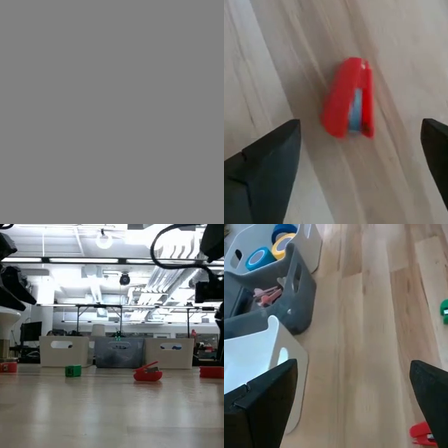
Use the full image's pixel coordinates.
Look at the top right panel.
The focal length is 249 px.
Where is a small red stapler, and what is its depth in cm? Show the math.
Pixel: (349, 107)
Opposite edges: (348, 58), (348, 134)
Apparent size = 134 − 58 = 76 px
True size ≈ 3.7 cm
Depth = focal length × true size / apparent size = 249 × 3.7 / 76 = 12.1 cm
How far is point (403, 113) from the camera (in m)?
0.137
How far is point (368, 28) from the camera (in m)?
0.136
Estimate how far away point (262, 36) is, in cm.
12.8
